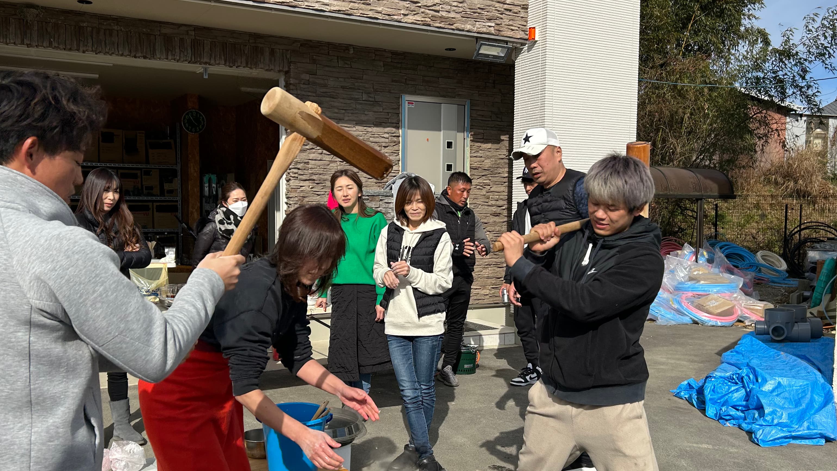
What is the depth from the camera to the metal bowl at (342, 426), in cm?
374.4
